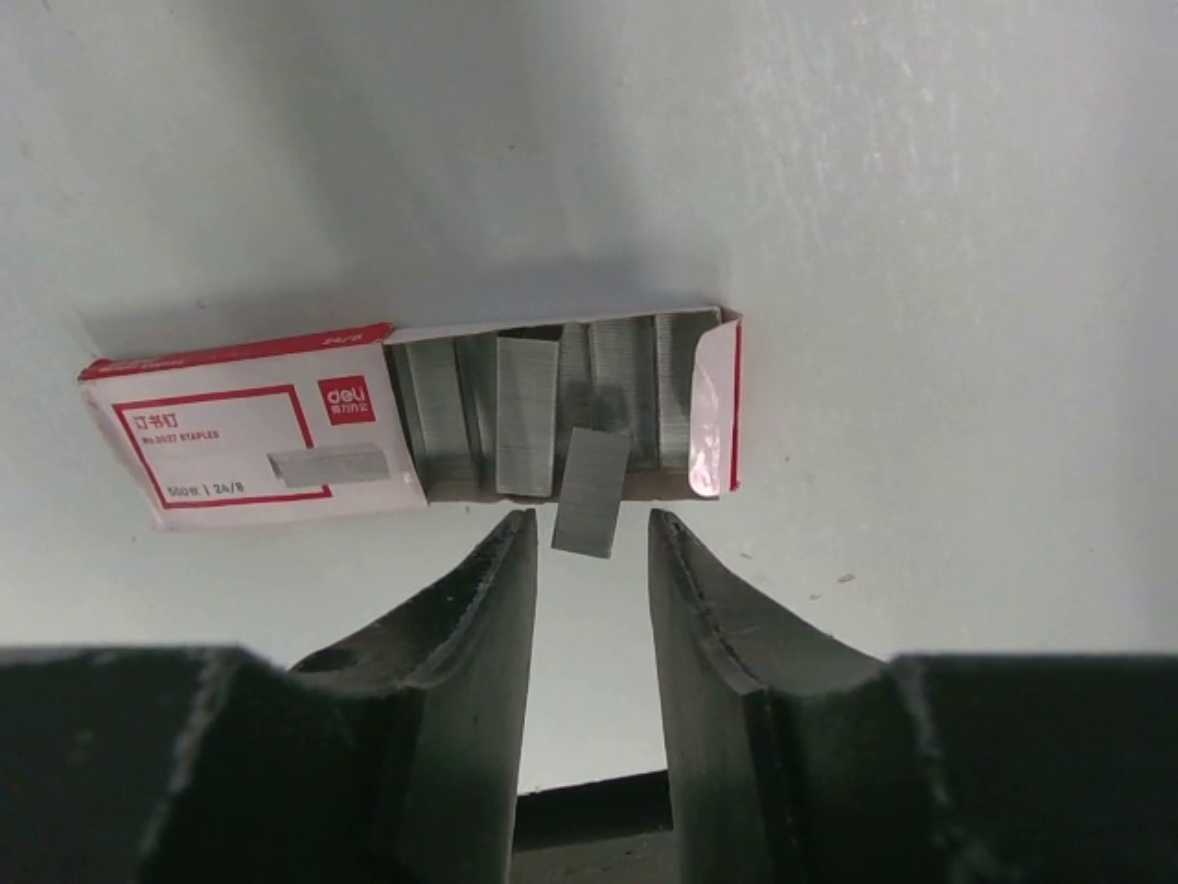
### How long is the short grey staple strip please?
approx. 0.025m

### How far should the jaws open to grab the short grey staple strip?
approx. 0.012m

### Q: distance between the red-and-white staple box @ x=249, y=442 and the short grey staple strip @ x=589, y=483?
approx. 0.074m

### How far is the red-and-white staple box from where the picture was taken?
approx. 0.153m

